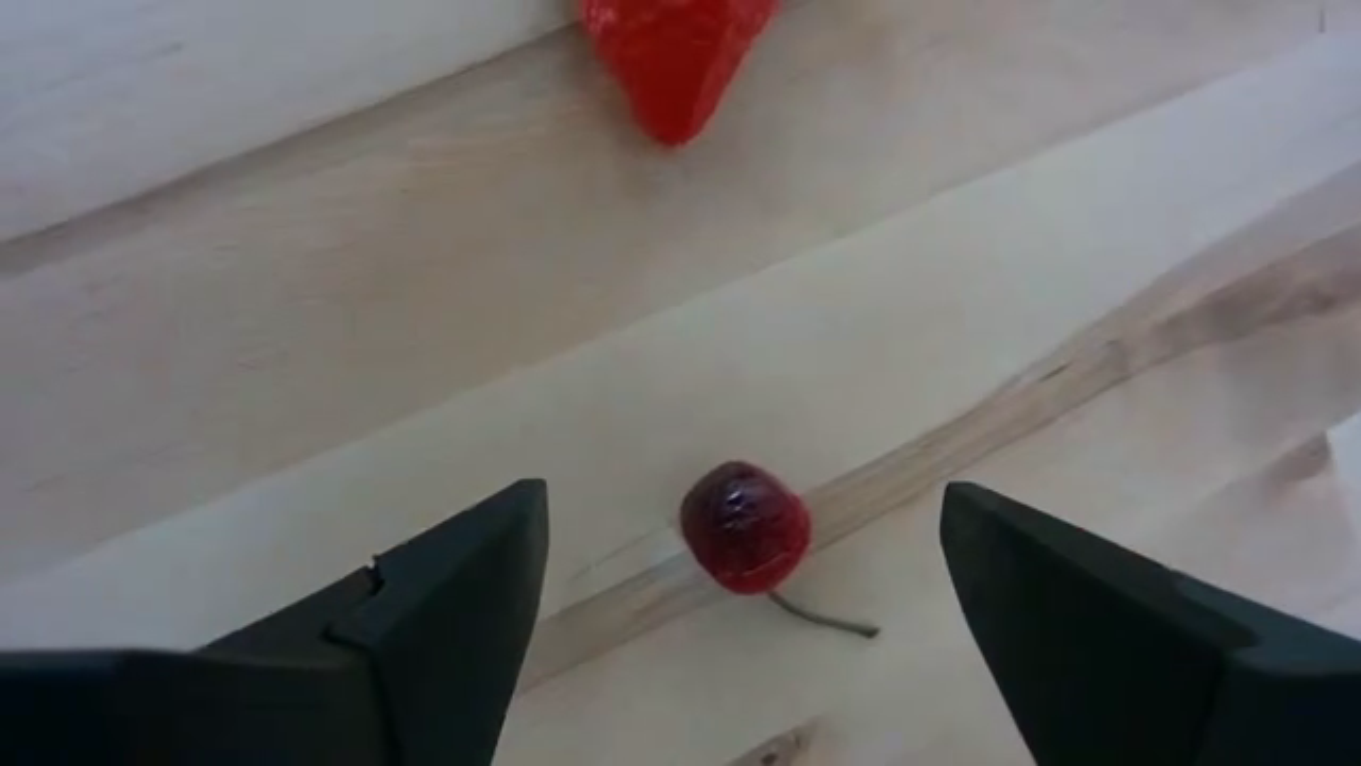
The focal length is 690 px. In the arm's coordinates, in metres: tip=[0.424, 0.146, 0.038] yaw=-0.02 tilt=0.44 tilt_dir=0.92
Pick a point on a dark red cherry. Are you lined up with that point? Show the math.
Dark red cherry: pixel (743, 528)
Going straight down, the gripper lands at: (732, 502)
Error right in the picture ≈ 0.002 m
Error up in the picture ≈ -0.004 m
Picture right, in the arm's axes = (cos(yaw), sin(yaw)) = (cos(-0.02), sin(-0.02)) = (1.000, -0.020)
Picture up, in the arm's axes = (-sin(yaw), cos(yaw)) = (0.020, 1.000)
Move = error right × picture right + error up × picture up = 0.002 × (1.000, -0.020) + (-0.004) × (0.020, 1.000) = (0.002, -0.004) m
New position = tip + move = (0.424, 0.146) + (0.002, -0.004) = (0.426, 0.142) m
Distance to move = √(0.002² + (-0.004)²) = 0.004 m
Lined up (within 0.02 m)? 0.004 < 0.02, so yes
